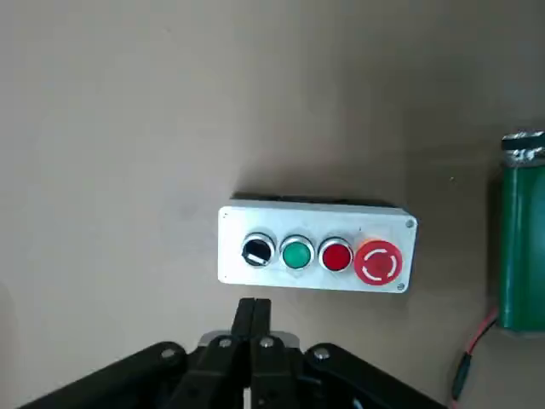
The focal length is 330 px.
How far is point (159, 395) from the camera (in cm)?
10.2
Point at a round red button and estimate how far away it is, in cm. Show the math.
Position in the image: (377, 260)
Edges: (354, 262), (401, 262)
Span in pixels = 401 − 354 = 47 px
Physical span ≈ 3.8 cm
Distance = focal length × physical span ÷ span in pixels = 330 × 3.8 ÷ 47 = 26.7 cm
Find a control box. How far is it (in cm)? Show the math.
Position in the image: (349, 247)
Edges: (218, 240), (413, 251)
Span in pixels = √((413 − 218)² + (251 − 240)²) = 195 px
Physical span ≈ 16.8 cm
Distance = focal length × physical span ÷ span in pixels = 330 × 16.8 ÷ 195 = 28.4 cm
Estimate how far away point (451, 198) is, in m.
0.34
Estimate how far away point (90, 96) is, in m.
0.33
